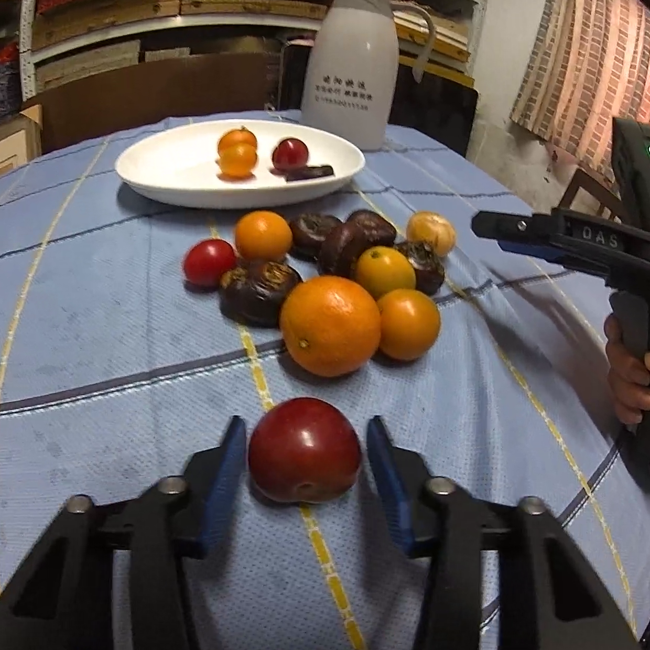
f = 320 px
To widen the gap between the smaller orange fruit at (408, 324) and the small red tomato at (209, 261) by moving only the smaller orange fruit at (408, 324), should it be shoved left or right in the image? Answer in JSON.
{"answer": "right"}
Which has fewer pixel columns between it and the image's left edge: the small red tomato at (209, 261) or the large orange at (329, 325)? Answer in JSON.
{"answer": "the small red tomato"}
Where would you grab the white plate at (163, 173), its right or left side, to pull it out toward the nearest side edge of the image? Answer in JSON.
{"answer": "left"}
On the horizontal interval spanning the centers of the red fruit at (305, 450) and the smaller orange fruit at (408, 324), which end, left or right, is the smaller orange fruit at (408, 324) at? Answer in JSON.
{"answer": "right"}
